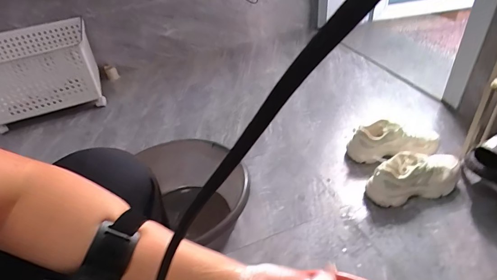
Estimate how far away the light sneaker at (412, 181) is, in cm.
89.4
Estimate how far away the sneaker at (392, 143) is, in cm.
101.1
